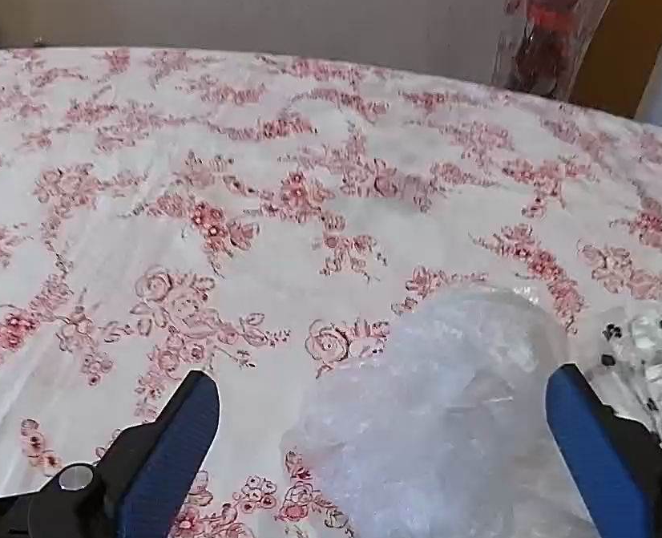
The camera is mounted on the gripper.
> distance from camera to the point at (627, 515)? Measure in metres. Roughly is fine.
0.06 m
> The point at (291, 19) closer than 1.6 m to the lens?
yes
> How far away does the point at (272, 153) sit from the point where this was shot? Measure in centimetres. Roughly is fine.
28 cm
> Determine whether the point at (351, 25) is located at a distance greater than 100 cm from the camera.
no
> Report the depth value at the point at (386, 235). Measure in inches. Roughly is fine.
9 in
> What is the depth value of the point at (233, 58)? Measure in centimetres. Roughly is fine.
38 cm
